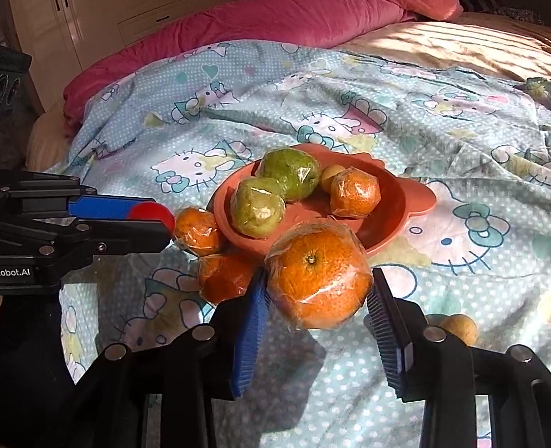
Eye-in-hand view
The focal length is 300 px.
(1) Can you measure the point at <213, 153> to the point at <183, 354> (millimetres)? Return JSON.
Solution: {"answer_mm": 295}
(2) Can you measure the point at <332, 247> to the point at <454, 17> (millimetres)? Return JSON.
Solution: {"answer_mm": 1188}
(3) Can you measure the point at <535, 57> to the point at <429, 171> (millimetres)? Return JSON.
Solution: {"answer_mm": 644}
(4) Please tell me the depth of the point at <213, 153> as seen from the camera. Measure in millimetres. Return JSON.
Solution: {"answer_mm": 340}
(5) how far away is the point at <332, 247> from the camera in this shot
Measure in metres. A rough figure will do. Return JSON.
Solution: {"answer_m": 0.10}
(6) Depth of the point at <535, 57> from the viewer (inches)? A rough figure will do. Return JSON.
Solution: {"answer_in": 17}
